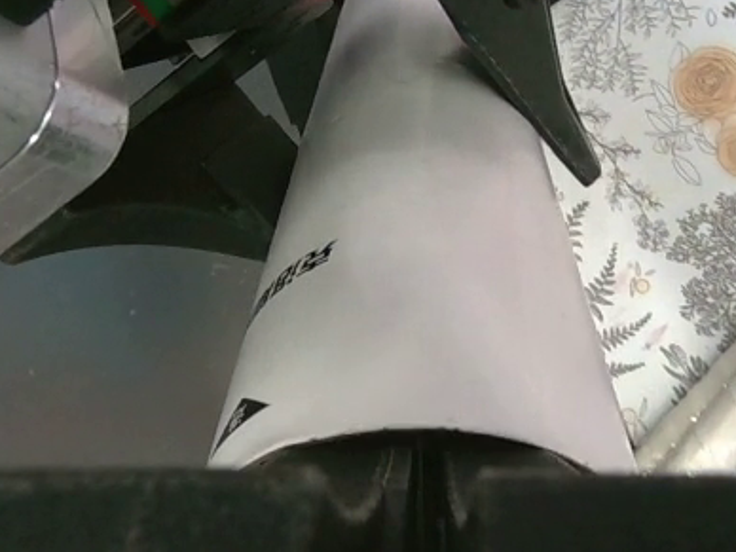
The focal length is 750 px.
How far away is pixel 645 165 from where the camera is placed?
40.1cm

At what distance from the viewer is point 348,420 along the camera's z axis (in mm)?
87

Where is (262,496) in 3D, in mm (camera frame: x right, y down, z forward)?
(-5, 10, 36)

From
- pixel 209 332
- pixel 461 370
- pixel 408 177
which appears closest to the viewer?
pixel 461 370

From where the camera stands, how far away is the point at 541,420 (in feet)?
0.29

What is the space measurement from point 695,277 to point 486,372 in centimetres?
34.1

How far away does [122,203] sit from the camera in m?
0.15

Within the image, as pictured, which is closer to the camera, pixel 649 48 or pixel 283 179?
pixel 283 179

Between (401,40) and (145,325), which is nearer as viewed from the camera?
(401,40)

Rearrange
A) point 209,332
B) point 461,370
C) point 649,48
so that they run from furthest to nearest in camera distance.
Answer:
point 209,332
point 649,48
point 461,370

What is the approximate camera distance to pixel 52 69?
0.08 metres

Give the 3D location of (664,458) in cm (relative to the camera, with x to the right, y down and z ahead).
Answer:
(15.2, 9.3, 37.4)

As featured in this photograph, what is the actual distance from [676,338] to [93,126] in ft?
1.23

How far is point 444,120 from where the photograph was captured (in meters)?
0.15

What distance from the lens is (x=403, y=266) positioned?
110 mm

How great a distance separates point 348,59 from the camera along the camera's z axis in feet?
0.59

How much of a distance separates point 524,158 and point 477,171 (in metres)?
0.02

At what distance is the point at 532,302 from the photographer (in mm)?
110

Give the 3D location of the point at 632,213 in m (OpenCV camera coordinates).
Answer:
(0.148, -0.035, 0.405)

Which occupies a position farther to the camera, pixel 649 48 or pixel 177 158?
pixel 649 48

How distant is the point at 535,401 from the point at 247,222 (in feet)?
0.36

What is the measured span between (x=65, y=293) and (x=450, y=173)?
1.666 feet

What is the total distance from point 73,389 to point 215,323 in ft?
0.46
